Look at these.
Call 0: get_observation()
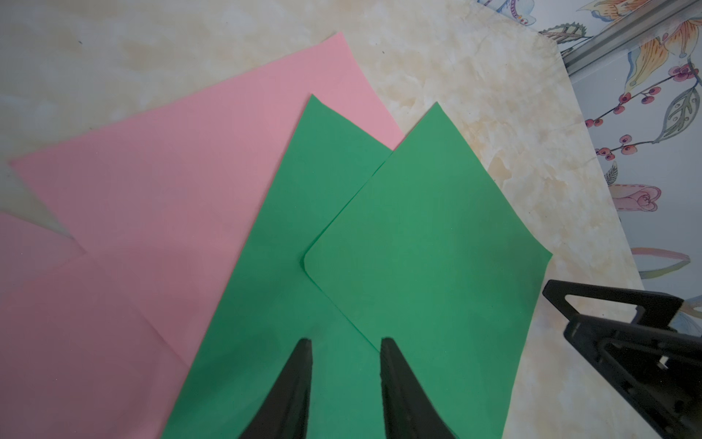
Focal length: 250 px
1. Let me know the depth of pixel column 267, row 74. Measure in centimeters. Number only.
15.3
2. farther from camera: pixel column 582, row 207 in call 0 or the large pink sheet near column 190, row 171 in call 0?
pixel column 582, row 207 in call 0
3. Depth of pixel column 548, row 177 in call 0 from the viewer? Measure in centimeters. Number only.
30.0
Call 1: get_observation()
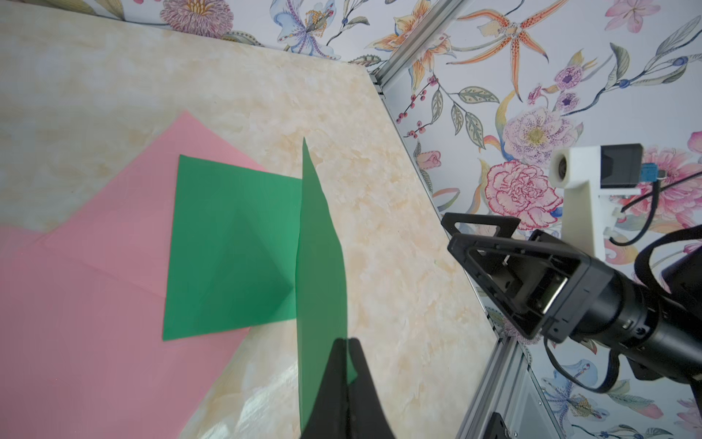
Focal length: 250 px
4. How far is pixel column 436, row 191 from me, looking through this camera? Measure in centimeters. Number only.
68.1
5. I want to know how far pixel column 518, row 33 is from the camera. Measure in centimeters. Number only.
48.8
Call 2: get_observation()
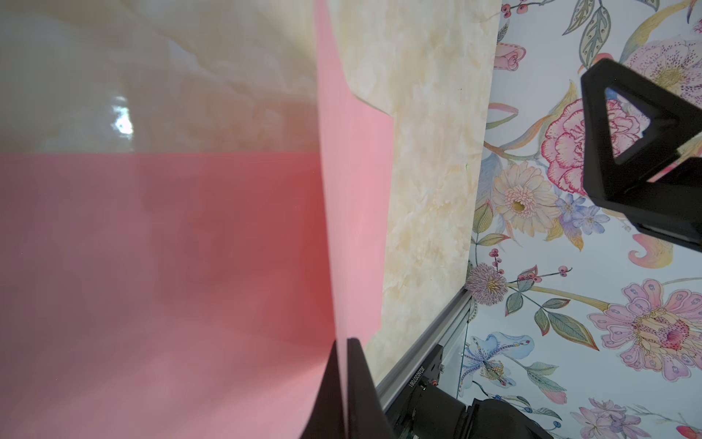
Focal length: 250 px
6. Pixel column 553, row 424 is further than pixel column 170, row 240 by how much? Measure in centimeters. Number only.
41.5
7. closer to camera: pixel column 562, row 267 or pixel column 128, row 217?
pixel column 128, row 217
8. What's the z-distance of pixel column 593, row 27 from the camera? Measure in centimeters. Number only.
41.7
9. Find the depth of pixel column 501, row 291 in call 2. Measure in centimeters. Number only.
54.8
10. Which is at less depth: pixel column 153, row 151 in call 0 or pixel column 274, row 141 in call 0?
pixel column 153, row 151 in call 0
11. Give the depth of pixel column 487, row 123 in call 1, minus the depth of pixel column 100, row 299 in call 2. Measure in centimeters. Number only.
47.4
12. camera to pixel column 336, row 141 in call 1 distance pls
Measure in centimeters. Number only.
47.2
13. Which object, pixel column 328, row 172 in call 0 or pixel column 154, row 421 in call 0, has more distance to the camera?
pixel column 328, row 172 in call 0
